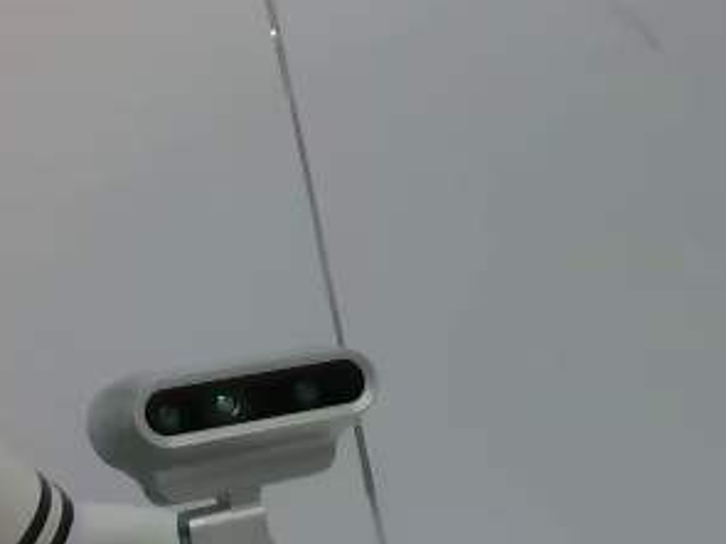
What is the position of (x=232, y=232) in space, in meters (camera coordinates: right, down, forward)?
(-0.078, -0.023, 0.922)

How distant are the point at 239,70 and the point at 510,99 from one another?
17.1cm

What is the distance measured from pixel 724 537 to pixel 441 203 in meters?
0.294

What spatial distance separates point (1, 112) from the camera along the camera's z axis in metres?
0.902

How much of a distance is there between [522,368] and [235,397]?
1.379 ft

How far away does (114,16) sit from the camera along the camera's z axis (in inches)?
36.12

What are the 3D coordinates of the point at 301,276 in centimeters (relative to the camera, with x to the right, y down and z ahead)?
(-3.8, 0.3, 92.9)

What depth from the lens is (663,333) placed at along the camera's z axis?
97.2 cm

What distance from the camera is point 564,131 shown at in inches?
38.03

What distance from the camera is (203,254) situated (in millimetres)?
918

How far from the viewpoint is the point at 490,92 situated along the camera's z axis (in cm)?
95.8

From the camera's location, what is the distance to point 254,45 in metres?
0.932

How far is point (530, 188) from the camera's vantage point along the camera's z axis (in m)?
0.959

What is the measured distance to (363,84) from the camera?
3.090ft

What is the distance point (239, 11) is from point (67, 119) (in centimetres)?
12.2

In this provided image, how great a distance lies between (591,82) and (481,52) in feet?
0.251

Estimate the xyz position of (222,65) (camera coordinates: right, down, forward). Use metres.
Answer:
(-0.083, -0.124, 0.928)

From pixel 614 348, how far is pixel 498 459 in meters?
0.107
